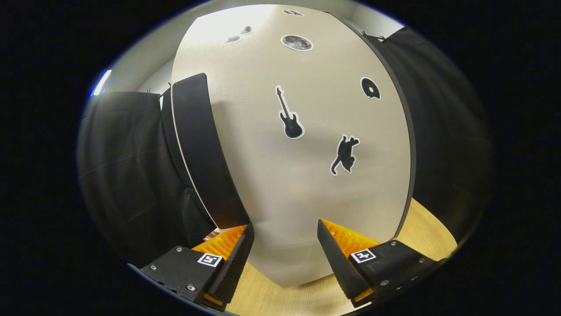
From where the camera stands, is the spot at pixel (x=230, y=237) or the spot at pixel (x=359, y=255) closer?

the spot at pixel (x=359, y=255)

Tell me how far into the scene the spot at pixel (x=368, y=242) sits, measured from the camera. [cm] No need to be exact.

around 9 cm

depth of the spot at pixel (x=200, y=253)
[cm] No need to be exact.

around 7 cm

